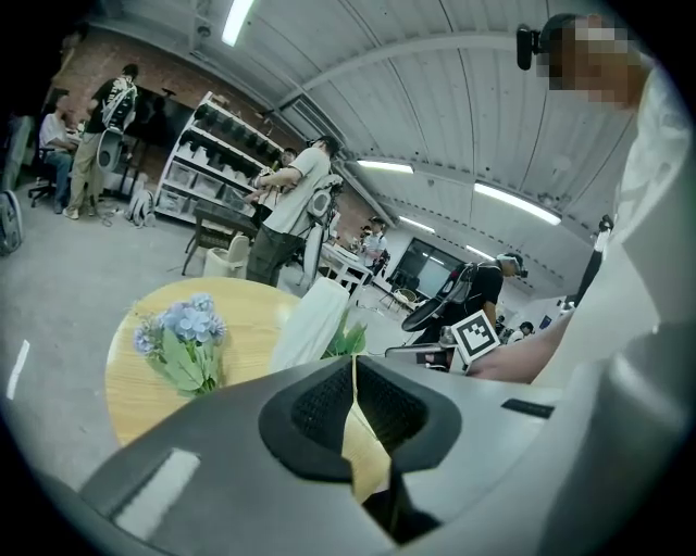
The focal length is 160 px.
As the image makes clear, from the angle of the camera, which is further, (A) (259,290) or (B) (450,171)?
(B) (450,171)

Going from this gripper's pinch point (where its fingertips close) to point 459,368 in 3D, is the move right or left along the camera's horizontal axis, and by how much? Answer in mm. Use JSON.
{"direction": "right", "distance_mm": 164}

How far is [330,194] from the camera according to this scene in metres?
1.055

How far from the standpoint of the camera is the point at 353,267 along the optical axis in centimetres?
213.2

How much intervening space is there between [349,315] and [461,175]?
2889 mm

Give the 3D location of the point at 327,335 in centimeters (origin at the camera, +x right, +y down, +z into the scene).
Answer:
(-3.0, 8.0, 21.4)

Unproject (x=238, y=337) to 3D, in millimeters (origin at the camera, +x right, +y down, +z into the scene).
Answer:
(-230, 126, 290)

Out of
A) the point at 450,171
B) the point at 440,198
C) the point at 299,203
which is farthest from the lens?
the point at 440,198

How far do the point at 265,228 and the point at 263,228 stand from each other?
0.97 inches

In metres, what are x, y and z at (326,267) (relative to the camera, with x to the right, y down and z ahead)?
(-0.344, -0.125, 2.371)

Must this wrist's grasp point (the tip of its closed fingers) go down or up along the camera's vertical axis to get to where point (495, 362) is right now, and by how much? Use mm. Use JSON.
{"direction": "down", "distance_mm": 87}

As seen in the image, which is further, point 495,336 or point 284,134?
point 284,134

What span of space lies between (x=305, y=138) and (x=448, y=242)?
4.867 meters

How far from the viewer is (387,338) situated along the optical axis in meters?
2.610

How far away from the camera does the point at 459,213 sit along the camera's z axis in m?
3.267

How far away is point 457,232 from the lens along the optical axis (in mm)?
4007

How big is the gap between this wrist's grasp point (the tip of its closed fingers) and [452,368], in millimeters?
211

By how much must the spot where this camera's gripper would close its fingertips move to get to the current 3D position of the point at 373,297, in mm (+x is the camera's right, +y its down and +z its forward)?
(627, 520, 4371)

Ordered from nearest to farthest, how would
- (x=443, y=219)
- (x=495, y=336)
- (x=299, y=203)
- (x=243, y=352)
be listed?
1. (x=495, y=336)
2. (x=243, y=352)
3. (x=299, y=203)
4. (x=443, y=219)

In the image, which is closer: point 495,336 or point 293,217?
point 495,336

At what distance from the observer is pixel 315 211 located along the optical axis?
41.02 inches

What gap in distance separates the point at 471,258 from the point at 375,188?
3672 millimetres

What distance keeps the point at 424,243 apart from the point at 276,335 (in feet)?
18.082

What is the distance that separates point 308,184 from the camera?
3.350 feet

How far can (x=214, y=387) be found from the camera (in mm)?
162

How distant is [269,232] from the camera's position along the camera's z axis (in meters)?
1.029

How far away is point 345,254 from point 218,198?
2233 mm
